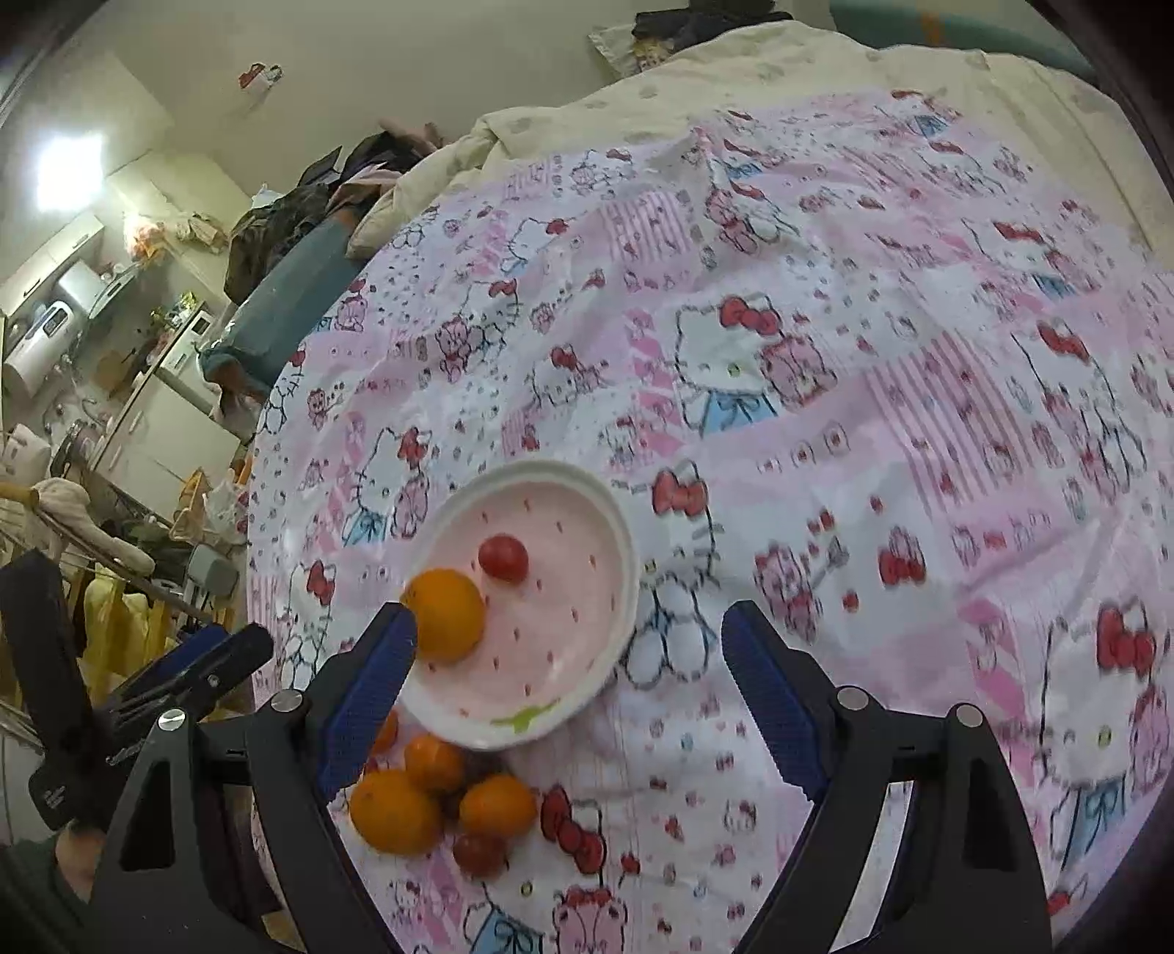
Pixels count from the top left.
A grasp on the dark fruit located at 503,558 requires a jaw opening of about 3.7 cm.
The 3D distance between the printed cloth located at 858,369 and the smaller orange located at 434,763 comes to 35.3 cm.
